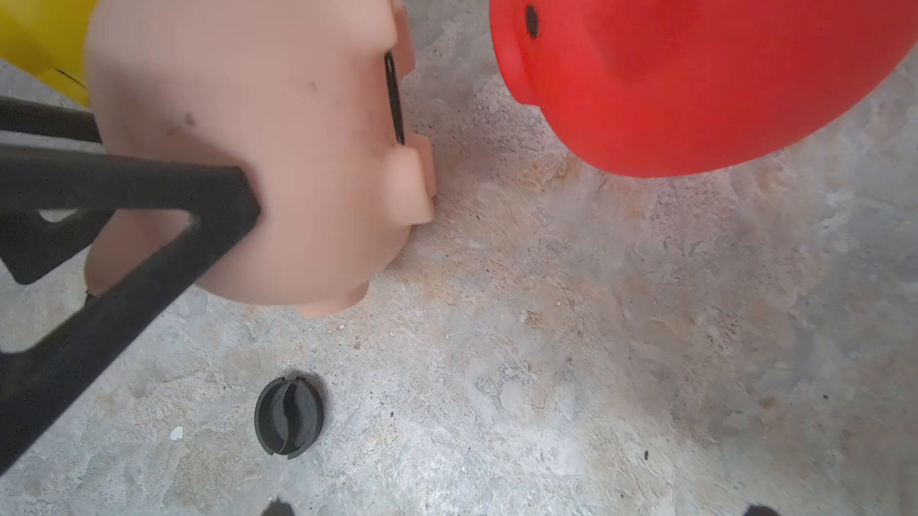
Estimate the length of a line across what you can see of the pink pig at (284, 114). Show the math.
Physical size ≈ 7.9 cm
Edges: (105, 146), (388, 96)
Size in pixels = √((388 - 105)² + (146 - 96)²) = 287 px
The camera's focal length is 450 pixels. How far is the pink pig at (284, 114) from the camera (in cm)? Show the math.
Depth = focal length · physical size / size in pixels = 450 · 7.9 / 287 = 12.4 cm
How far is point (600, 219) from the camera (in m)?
0.193
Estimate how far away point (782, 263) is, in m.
0.171
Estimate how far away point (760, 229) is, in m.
0.175
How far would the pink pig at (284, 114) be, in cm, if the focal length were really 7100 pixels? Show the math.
Depth = focal length · physical size / size in pixels = 7100 · 7.9 / 287 = 195.4 cm
